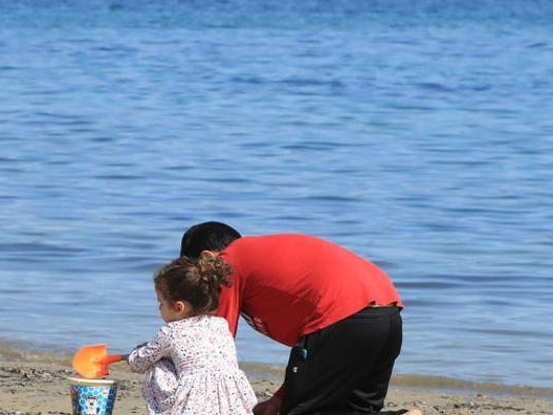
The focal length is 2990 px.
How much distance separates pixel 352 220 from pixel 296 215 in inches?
25.7

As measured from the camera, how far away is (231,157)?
33.7m

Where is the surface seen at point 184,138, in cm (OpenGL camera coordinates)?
(-114, 85, -3727)

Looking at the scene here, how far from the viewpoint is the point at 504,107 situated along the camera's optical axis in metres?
44.9

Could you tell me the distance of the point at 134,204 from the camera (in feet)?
88.8

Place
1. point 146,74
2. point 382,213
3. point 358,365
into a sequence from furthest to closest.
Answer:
point 146,74 → point 382,213 → point 358,365

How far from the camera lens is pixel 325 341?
38.7 feet

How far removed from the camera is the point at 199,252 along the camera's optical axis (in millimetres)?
11823

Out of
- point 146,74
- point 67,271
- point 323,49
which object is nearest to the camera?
point 67,271

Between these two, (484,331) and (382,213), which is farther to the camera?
(382,213)

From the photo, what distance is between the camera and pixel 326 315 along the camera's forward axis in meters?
11.8

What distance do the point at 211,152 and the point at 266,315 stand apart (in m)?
22.7

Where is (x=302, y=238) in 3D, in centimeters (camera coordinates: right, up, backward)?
(10, -13, -1223)

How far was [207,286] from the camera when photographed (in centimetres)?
1158

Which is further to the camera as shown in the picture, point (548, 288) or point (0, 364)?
point (548, 288)

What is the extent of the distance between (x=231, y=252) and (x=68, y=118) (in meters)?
29.9

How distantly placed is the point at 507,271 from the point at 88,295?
342 cm

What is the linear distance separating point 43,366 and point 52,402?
2.28 metres

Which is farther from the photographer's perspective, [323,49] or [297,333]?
[323,49]

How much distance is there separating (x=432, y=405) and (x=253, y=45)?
182 feet

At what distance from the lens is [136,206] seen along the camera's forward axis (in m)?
26.8

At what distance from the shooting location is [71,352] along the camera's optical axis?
17.2 m

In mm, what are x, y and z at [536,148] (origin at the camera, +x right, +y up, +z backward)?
(3149, 716, -36194)
